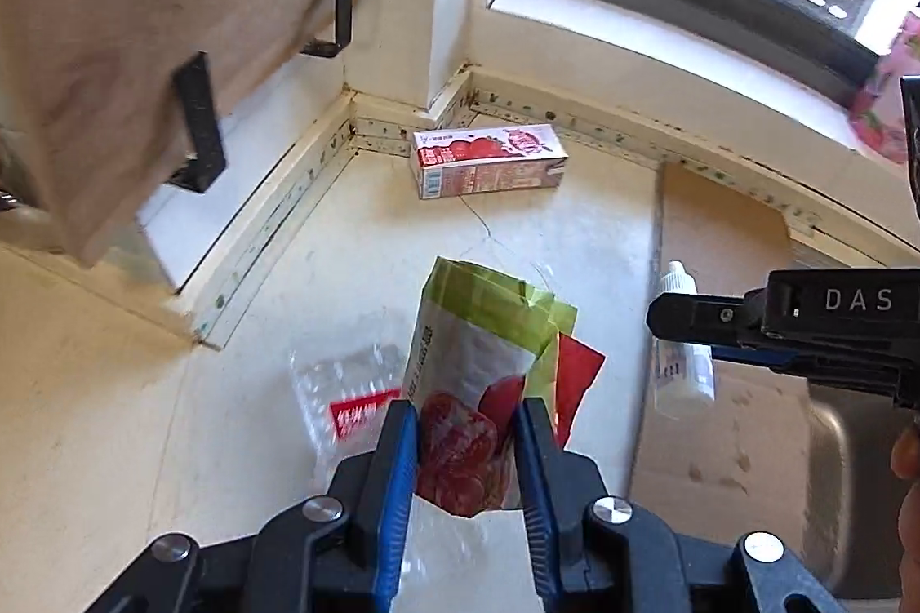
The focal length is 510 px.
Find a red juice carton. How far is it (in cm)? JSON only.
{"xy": [489, 162], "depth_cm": 42.4}
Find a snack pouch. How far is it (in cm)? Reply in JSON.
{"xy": [468, 382], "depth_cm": 12.0}
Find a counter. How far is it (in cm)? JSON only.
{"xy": [52, 431], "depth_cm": 28.5}
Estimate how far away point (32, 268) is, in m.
0.361
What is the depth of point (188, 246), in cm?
31.6
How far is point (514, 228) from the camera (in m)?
0.435
